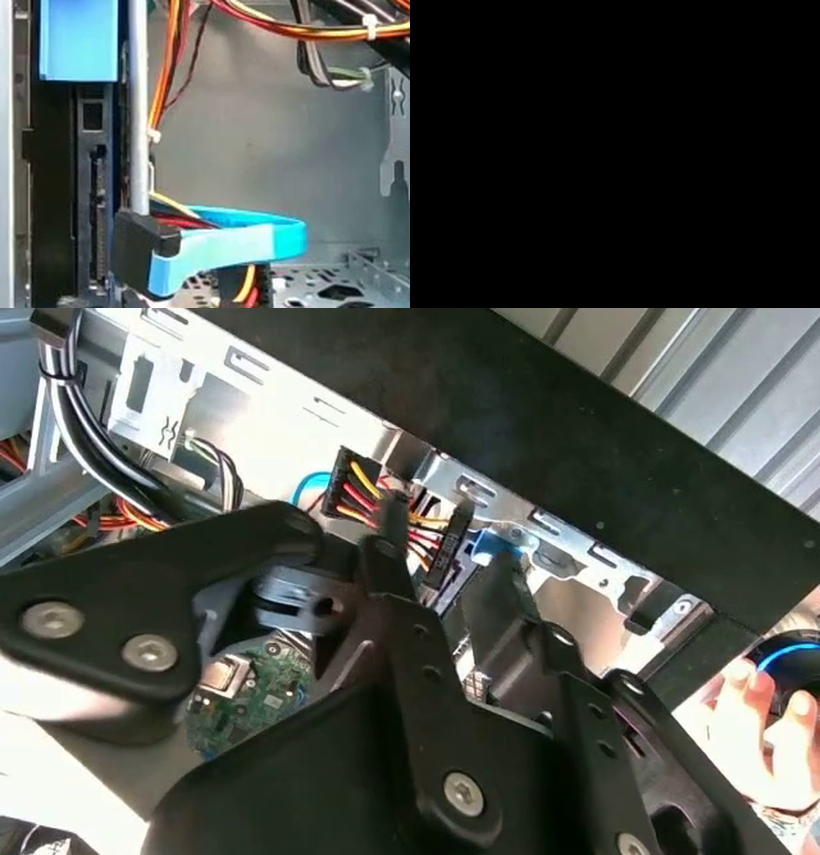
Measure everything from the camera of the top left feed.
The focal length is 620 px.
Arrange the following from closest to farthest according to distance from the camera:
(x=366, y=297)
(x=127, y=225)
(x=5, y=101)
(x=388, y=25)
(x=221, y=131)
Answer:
(x=127, y=225) < (x=5, y=101) < (x=388, y=25) < (x=366, y=297) < (x=221, y=131)

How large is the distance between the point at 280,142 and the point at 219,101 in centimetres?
3.9

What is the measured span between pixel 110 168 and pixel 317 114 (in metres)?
0.19

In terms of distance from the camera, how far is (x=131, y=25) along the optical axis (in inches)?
6.91

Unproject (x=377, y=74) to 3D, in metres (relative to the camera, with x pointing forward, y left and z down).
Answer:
(0.327, -0.087, -0.041)

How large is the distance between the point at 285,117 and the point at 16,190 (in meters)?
0.20

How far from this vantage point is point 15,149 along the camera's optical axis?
17.0 centimetres

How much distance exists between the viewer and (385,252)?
352 millimetres

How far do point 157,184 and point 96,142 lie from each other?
6.30 inches

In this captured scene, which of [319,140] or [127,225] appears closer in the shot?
[127,225]

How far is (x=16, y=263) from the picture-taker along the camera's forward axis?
0.17 meters

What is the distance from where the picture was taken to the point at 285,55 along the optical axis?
0.34 meters

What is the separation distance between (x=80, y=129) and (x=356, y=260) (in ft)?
0.65

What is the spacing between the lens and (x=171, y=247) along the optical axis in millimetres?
122

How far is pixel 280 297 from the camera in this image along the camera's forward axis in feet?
0.94

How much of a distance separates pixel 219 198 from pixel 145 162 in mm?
161

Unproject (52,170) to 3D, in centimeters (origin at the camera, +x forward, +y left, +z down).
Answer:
(17.0, 4.2, 0.5)

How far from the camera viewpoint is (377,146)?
0.35 m

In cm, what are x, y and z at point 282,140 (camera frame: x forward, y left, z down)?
(34.1, -4.0, -0.8)

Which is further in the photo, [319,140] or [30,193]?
[319,140]

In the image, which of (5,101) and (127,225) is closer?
(127,225)

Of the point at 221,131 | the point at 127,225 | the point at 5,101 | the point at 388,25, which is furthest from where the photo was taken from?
the point at 221,131

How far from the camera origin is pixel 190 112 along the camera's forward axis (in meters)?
0.33
